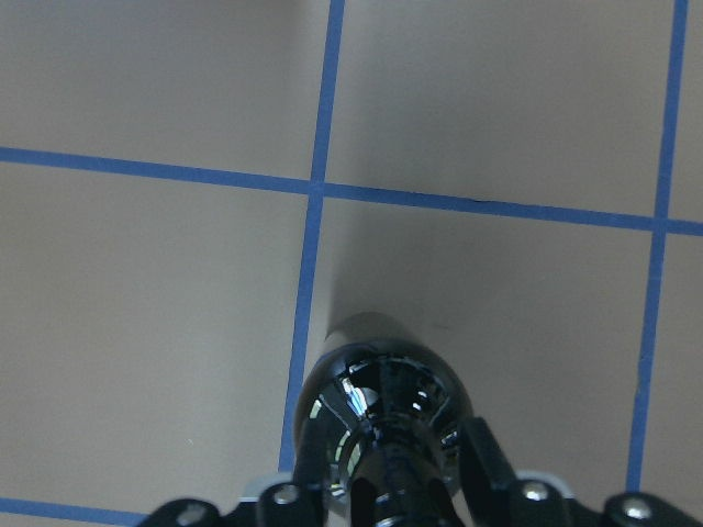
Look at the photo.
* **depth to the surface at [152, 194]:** 34.7cm.
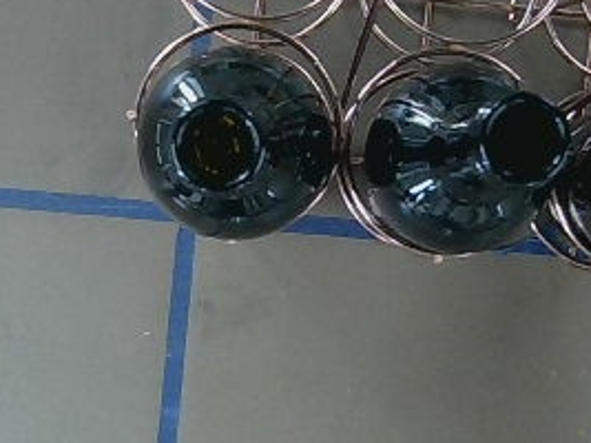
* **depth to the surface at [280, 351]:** 53.7cm.
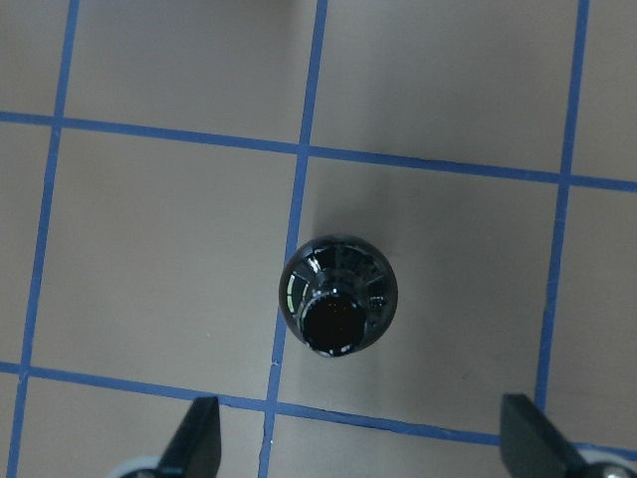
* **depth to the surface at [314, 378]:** 42.4cm.
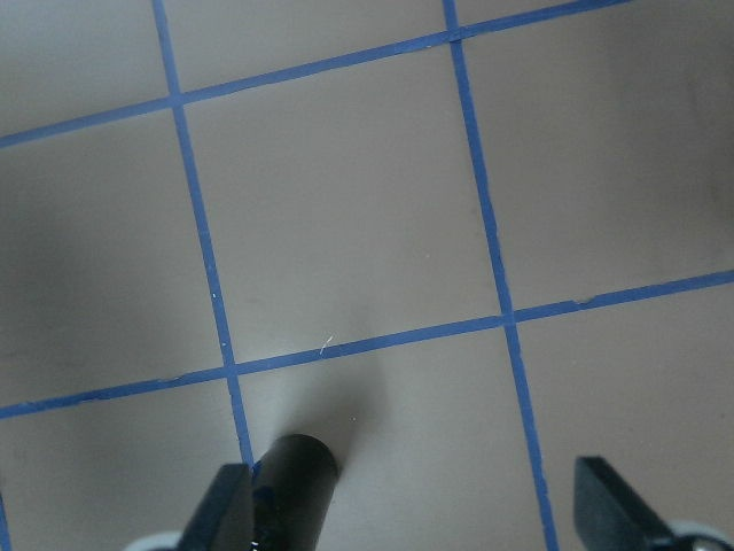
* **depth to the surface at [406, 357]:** 44.6cm.
